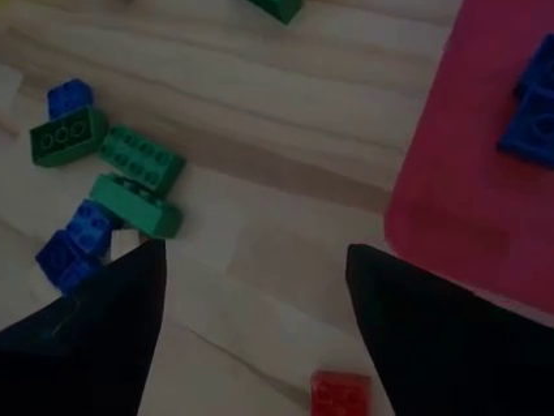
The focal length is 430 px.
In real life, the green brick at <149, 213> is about 2.8 inches long.
